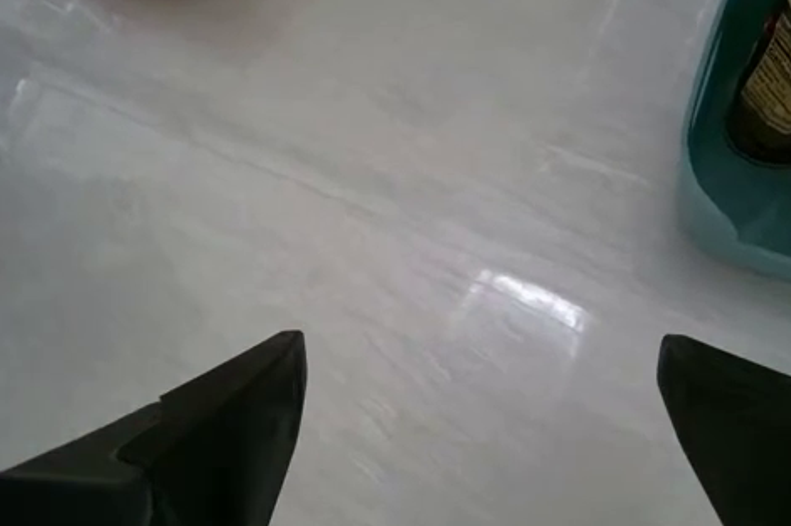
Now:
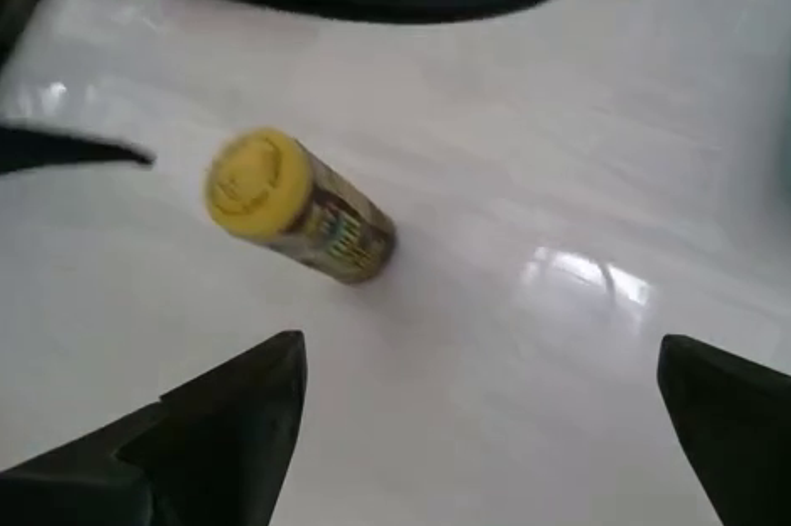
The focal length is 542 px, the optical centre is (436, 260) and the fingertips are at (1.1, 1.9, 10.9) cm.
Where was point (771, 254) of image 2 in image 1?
[671, 290]
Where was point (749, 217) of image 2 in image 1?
[655, 254]
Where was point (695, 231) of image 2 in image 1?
[607, 264]
